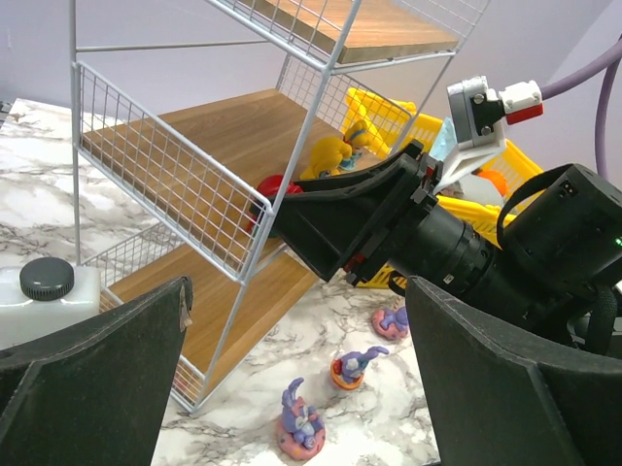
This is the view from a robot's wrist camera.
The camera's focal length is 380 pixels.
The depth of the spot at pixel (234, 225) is 0.31 metres.
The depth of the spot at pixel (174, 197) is 0.31 metres.
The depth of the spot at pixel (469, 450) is 0.09 metres.
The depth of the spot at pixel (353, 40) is 0.20 metres.
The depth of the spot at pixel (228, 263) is 0.29 metres.
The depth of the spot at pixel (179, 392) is 0.43 metres.
